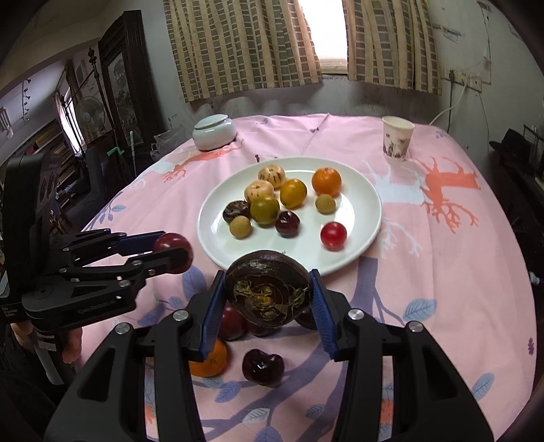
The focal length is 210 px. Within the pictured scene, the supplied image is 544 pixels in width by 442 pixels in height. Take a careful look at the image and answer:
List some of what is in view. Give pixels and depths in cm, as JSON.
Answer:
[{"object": "white plate", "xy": [367, 204], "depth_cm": 26.5}, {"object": "dark fruit", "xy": [268, 287], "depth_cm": 9.9}]

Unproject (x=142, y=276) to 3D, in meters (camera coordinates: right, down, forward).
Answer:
(-0.088, 0.038, 0.123)

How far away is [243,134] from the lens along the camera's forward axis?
1.981ft

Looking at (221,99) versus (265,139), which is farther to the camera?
(221,99)

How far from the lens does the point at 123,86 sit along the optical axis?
43.46 inches

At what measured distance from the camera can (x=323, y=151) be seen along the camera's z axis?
0.448m

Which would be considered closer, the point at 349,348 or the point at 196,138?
the point at 349,348

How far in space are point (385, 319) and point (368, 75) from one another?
1012mm

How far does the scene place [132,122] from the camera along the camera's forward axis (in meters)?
1.326

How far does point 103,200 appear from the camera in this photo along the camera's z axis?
5.302 ft

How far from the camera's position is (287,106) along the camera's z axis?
1.089 meters

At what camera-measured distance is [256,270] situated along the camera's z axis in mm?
100

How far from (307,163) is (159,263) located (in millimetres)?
300

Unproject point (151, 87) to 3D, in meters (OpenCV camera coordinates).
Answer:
(-0.953, -1.083, 1.228)

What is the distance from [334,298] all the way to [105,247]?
0.632 ft

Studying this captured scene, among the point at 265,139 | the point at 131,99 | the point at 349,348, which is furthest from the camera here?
the point at 131,99

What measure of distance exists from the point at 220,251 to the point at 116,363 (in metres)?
0.220

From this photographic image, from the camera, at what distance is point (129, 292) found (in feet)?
0.323
